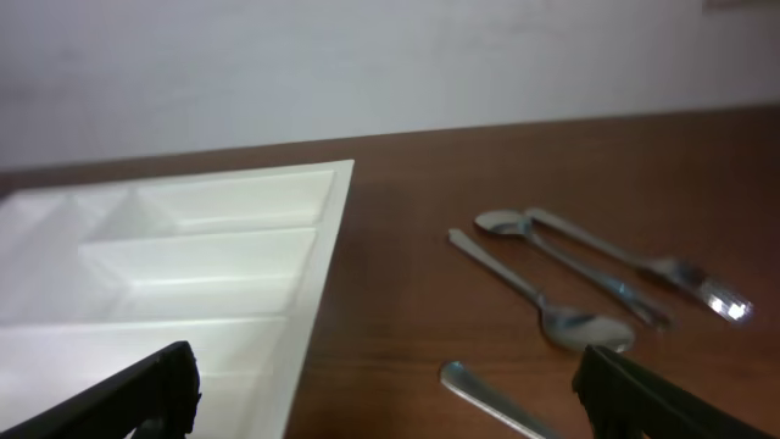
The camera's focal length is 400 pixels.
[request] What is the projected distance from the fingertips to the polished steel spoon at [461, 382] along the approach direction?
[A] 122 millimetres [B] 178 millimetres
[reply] [A] 122 millimetres
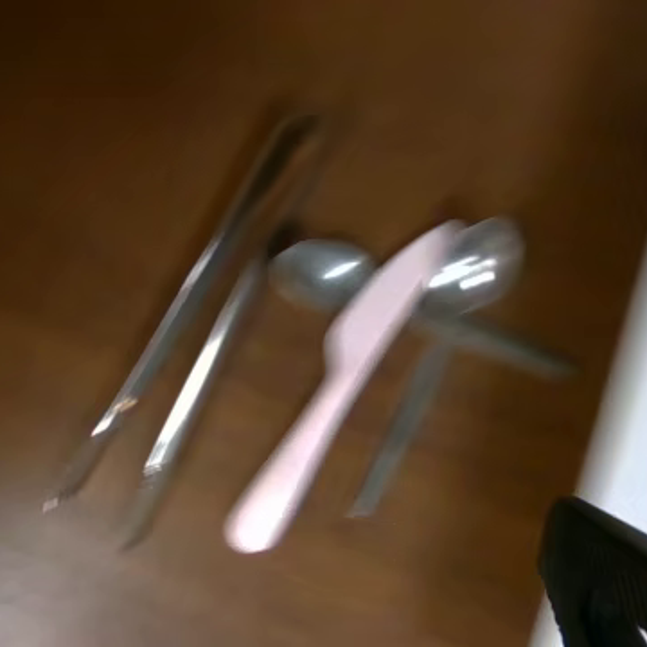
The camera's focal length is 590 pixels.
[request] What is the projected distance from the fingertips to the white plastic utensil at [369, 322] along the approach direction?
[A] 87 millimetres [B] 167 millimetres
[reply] [B] 167 millimetres
